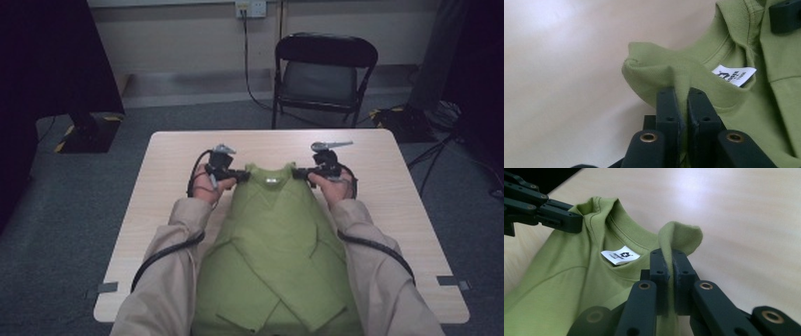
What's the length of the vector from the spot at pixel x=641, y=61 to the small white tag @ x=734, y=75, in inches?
3.0 inches.

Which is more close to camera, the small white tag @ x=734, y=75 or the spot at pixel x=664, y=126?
The spot at pixel x=664, y=126.

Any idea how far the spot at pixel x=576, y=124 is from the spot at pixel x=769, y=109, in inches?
6.2 inches.

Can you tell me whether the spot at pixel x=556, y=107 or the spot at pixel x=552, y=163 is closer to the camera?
The spot at pixel x=552, y=163.

